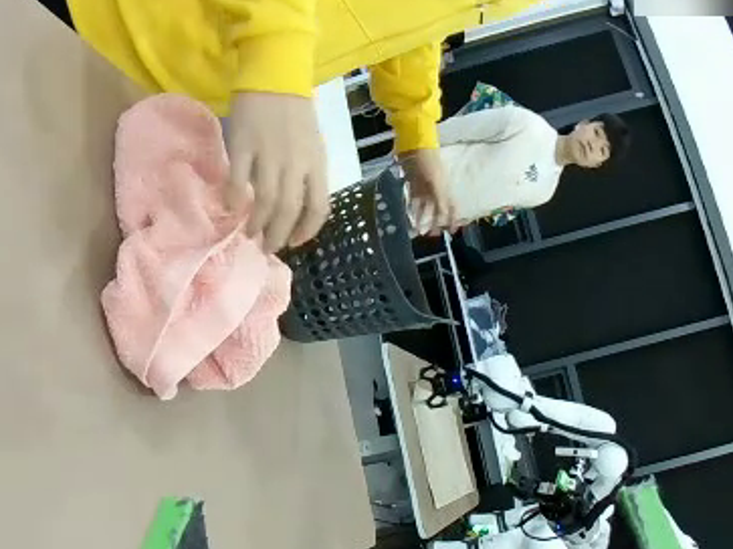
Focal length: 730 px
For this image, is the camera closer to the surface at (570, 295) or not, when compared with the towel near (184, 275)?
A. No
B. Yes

A

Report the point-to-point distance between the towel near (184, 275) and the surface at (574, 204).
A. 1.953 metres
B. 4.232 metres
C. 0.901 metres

B

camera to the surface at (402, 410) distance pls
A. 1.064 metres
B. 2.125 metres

B

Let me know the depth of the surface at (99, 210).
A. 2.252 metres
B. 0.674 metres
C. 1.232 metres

B

